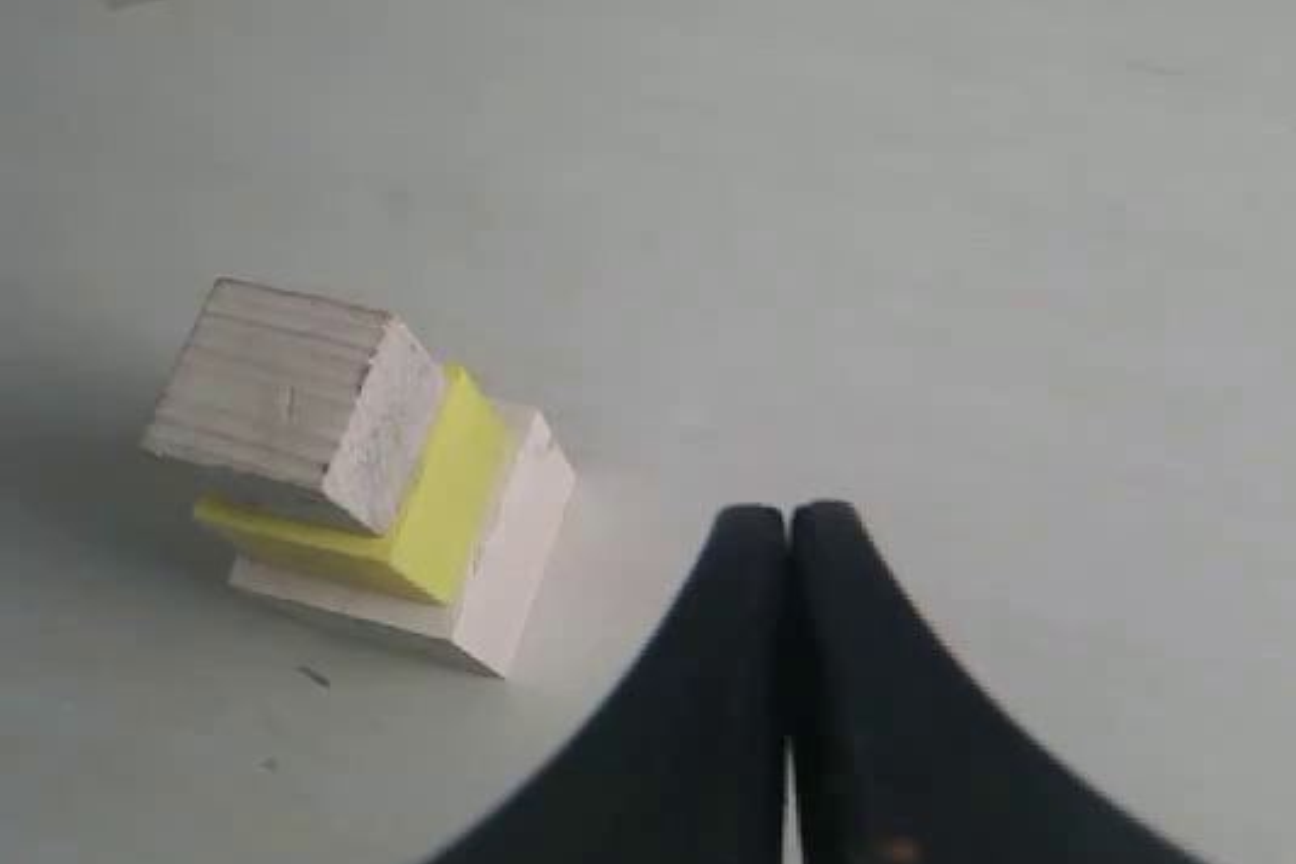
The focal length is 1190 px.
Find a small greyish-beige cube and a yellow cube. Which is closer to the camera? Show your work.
Small greyish-beige cube: at (304, 399), depth ≈ 30.3 cm
Yellow cube: at (418, 561), depth ≈ 35.6 cm
Depths: 30.3 < 35.6
Closer: small greyish-beige cube
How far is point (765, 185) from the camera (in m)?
0.547
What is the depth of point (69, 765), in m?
0.440
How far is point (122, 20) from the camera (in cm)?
60.0
